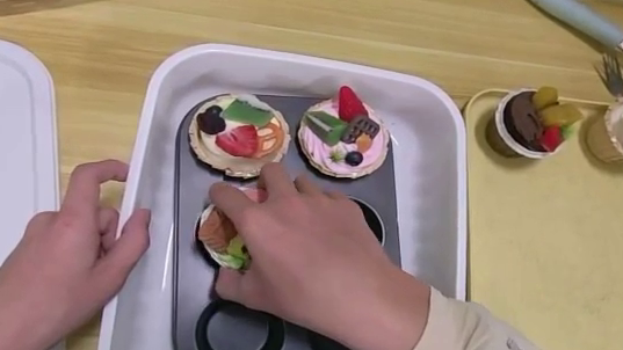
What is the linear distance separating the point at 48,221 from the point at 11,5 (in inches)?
9.69

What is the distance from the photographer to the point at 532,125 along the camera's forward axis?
46.6cm

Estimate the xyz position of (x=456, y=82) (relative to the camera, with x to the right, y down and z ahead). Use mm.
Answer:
(144, -102, 546)

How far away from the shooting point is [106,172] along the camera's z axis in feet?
1.161

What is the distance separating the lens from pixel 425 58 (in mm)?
539

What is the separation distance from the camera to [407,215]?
1.565 feet

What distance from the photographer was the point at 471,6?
565 mm

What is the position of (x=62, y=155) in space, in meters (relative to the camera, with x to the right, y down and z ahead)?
(-0.200, -0.017, 0.439)

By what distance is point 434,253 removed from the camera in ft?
1.495

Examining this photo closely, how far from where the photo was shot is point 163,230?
1.401 ft

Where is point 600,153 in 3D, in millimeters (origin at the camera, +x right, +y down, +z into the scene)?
(288, -23, 543)

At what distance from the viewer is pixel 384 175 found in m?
0.456

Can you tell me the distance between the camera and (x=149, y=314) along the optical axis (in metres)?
0.405
